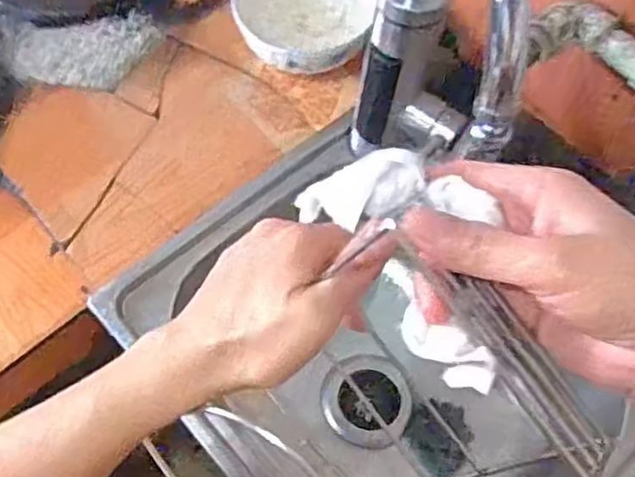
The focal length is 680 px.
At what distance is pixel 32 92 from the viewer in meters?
0.74

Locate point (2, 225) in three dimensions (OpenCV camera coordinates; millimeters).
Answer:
(-324, -14, 673)

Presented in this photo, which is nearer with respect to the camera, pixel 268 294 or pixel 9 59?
pixel 268 294

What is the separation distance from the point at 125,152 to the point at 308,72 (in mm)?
209

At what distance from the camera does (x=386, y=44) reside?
22.73 inches

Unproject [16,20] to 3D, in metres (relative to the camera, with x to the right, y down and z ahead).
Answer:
(-0.348, -0.249, 0.778)

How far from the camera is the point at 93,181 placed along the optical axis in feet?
2.30

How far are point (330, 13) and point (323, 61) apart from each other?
0.257 ft

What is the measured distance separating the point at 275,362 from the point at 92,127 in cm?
50.1

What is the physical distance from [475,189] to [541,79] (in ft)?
1.47

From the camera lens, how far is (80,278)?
65.6 cm

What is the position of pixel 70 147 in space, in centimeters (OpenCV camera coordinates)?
(-26.6, -9.7, 71.6)

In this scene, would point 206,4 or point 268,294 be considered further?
point 206,4

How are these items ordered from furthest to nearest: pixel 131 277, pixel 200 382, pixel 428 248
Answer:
pixel 131 277 > pixel 200 382 > pixel 428 248

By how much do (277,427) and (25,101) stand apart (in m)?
0.46

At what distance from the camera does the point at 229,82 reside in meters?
0.76

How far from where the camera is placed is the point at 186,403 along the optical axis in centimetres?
31.8

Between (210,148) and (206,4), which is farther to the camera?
(206,4)

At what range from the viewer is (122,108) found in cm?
74.0

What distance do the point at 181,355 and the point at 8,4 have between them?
0.64m

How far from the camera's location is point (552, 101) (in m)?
0.71

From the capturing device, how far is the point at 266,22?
74.3 cm

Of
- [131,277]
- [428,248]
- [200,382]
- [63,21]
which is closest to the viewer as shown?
[428,248]
